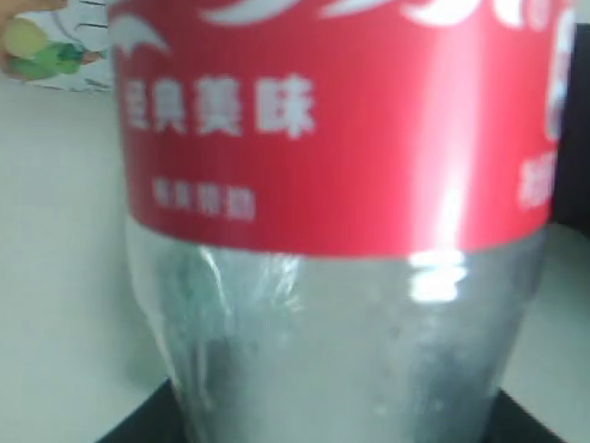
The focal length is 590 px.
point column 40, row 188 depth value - 363 mm
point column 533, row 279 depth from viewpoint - 356 mm
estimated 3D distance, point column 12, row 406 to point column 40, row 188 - 127 mm
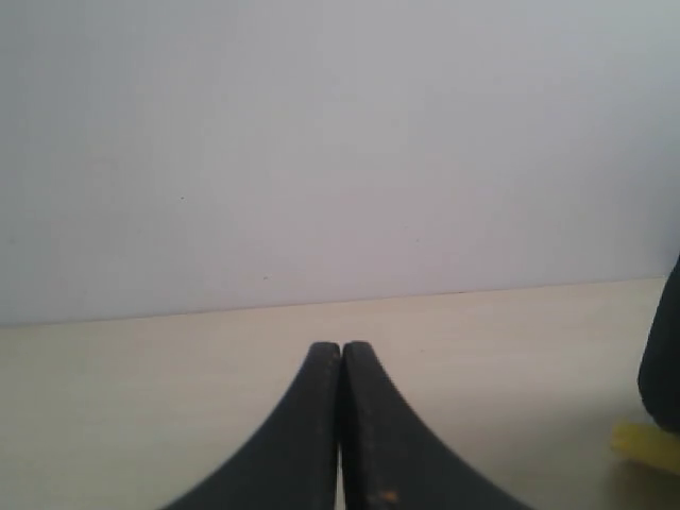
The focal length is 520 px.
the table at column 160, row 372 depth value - 574 mm
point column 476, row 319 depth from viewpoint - 631 mm
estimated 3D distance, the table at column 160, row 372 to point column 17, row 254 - 281 mm
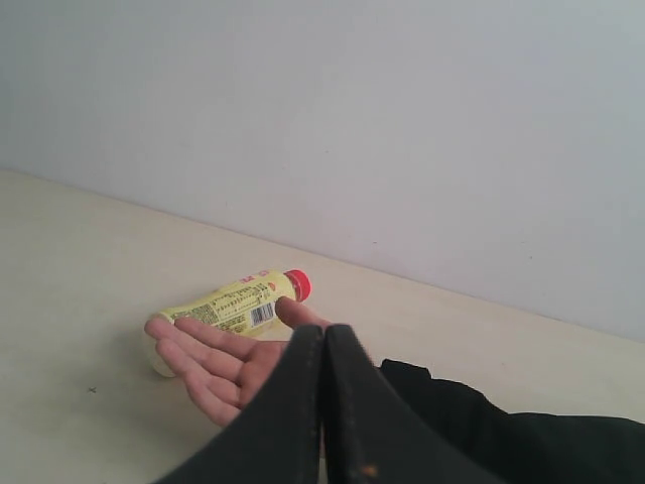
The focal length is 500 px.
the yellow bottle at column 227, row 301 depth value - 515 mm
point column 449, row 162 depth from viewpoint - 656 mm
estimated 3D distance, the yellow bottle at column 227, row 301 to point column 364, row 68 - 345 mm
